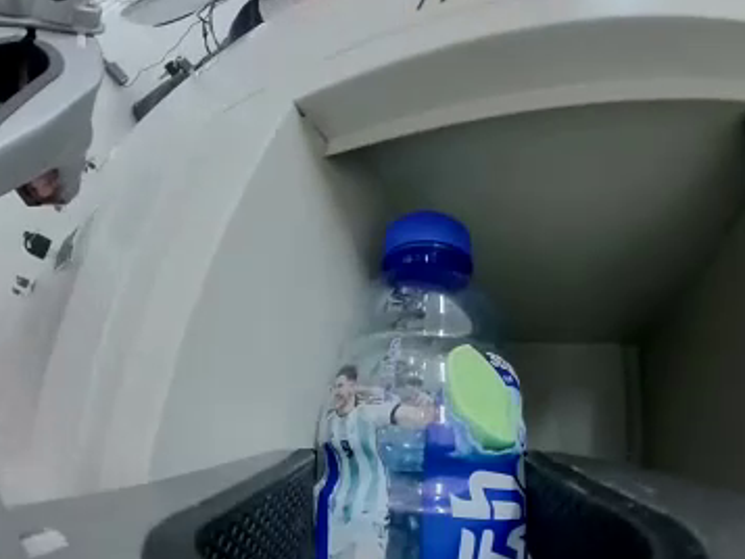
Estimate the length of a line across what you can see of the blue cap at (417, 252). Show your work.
True span ≈ 3.6 cm
Edges: (382, 252), (470, 252)
Span in the image = 470 − 382 = 88 px
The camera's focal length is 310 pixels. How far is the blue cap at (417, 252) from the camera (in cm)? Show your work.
Depth = focal length × true span ÷ span in the image = 310 × 3.6 ÷ 88 = 12.7 cm
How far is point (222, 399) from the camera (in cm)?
7.8
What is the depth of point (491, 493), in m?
0.086
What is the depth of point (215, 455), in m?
0.074
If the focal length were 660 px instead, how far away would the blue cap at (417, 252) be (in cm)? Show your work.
Depth = focal length × true span ÷ span in the image = 660 × 3.6 ÷ 88 = 27.0 cm
